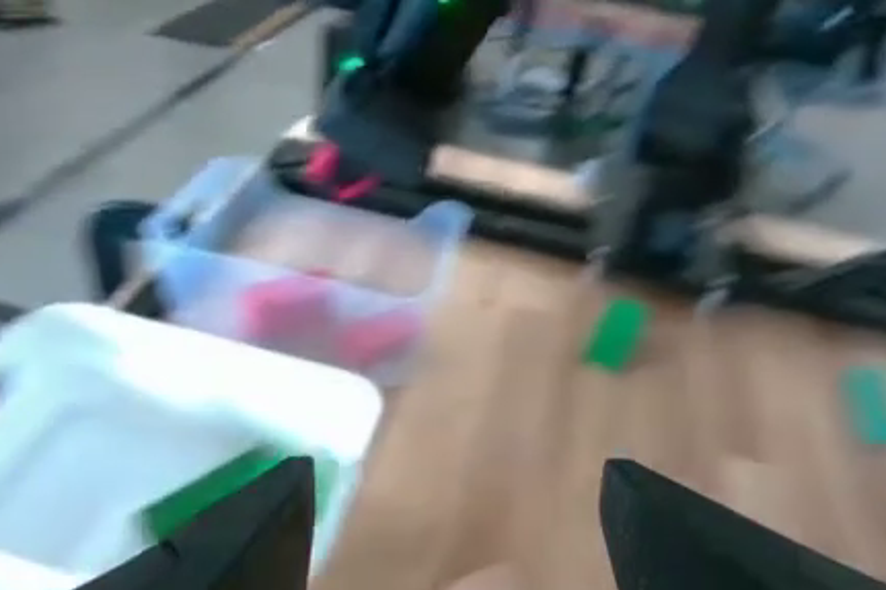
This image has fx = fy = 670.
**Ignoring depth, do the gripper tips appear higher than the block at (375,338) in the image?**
No.

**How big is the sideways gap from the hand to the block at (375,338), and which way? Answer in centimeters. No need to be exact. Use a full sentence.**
The left-right offset of the block at (375,338) with respect to the end effector is 3 cm to the left.

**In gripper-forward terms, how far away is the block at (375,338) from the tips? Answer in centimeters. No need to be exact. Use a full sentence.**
The along-axis distance from the fingertips to the block at (375,338) works out to 32 cm.

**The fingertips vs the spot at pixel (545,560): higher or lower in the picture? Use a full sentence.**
In the picture, the fingertips appear higher than the spot at pixel (545,560).

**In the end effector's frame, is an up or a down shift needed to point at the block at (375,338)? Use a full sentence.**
In the gripper's own frame, the vertical direction toward the block at (375,338) is down.

